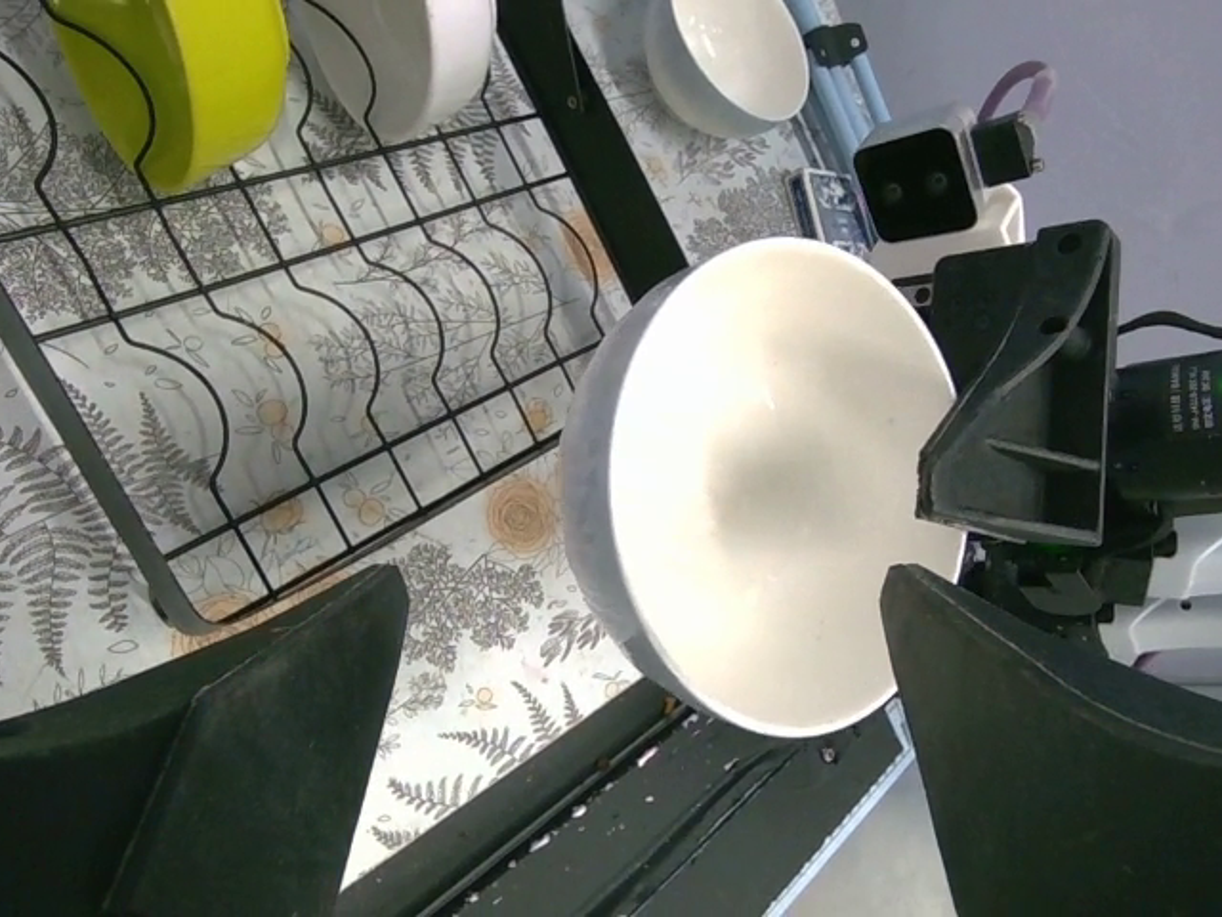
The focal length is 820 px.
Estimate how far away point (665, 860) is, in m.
0.43
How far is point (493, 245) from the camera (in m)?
0.45
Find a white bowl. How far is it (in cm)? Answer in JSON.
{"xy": [766, 390], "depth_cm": 23.0}
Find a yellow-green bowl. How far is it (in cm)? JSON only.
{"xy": [203, 48], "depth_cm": 26.6}
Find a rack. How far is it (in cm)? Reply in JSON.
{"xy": [300, 335], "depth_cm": 37.2}
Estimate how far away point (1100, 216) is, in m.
0.70
